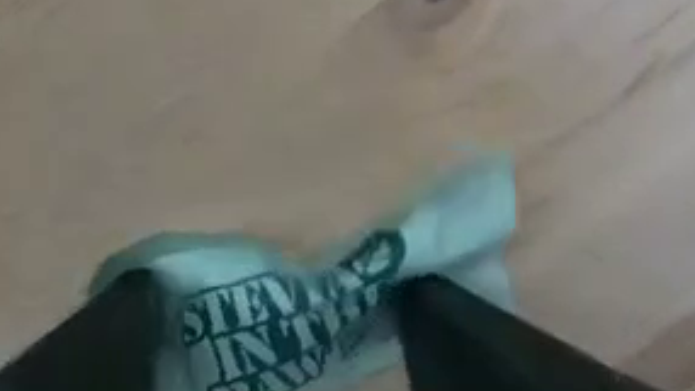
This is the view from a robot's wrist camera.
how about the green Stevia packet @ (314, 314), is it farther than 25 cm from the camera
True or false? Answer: false
